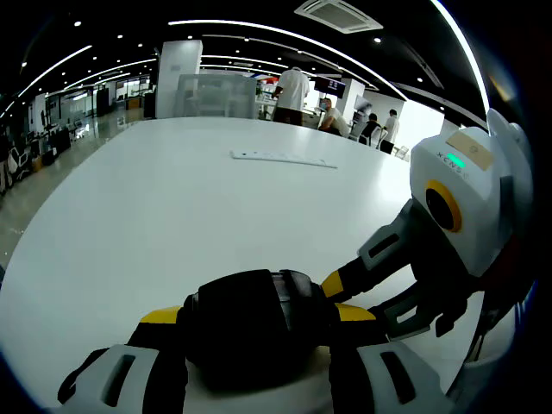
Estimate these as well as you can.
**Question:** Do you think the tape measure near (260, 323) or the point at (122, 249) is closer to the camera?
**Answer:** The tape measure near (260, 323).

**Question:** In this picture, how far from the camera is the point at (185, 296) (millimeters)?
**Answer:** 144 mm.

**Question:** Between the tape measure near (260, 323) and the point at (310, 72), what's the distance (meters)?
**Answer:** 7.573 m.

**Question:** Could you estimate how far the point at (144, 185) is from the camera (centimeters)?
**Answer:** 25.7 cm.

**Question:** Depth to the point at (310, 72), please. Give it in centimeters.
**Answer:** 499.7 cm.

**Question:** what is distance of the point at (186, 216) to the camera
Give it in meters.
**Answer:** 0.222 m.

